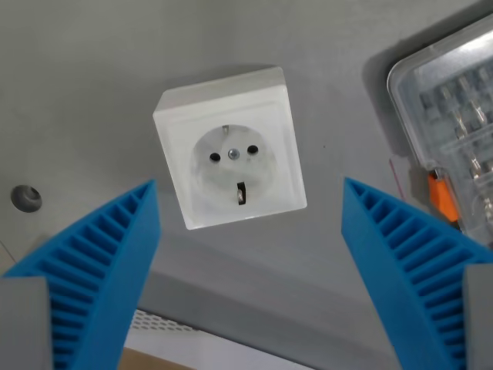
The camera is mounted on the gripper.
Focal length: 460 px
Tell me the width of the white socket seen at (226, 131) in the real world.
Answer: 5.9cm
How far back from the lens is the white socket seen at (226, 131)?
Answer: 22.1cm
